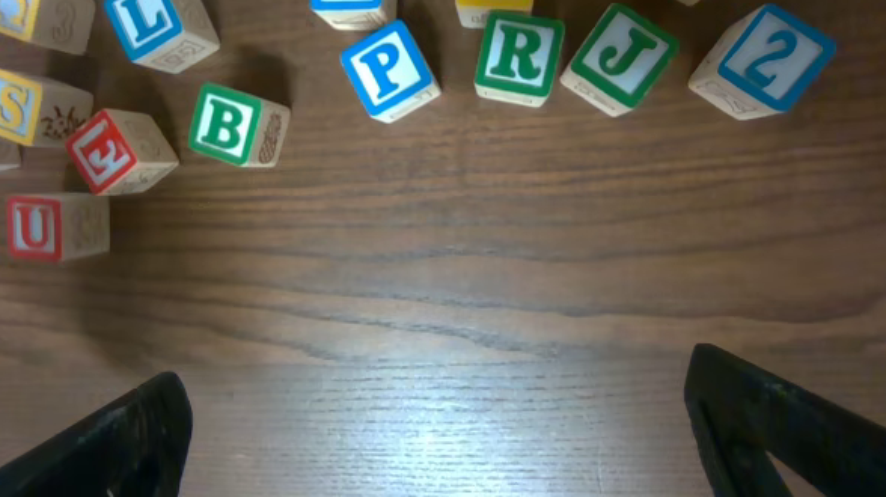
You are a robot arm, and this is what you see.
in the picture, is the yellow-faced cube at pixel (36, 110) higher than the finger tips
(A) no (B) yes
B
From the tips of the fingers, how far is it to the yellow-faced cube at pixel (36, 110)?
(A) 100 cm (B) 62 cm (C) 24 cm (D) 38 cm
C
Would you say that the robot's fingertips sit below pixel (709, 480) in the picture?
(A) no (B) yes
A
